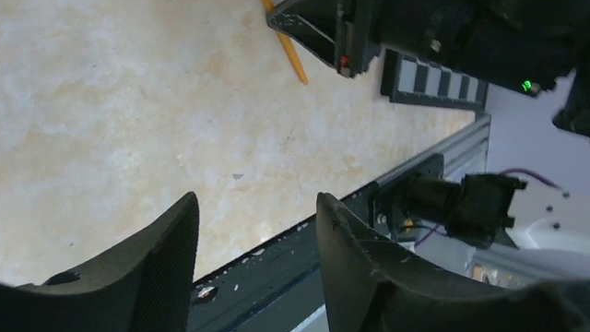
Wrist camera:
Need the left-right offset of the checkered board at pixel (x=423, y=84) wrt the fingertips.
Answer:
21.5 cm to the right.
Please estimate how far the checkered board lies ahead of the gripper tips along its pointing axis.
Answer:
Approximately 32.0 cm.
